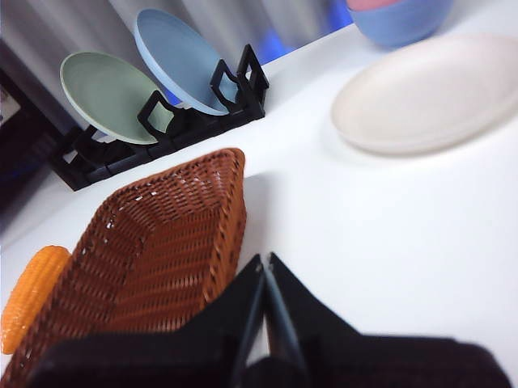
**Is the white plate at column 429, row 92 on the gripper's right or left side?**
right

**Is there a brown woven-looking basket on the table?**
Yes, there is.

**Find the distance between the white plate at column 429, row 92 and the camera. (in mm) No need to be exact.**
423 millimetres

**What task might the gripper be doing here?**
It seems to be moving items around on a table set with dishes, though it isn't clear which item is next.

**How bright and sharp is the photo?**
The photo is brightly lit over the white tabletop, but somewhat soft, with the gripper and the far right side looking blurry.

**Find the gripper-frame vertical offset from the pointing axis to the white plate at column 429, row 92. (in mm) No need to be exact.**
up 28 millimetres

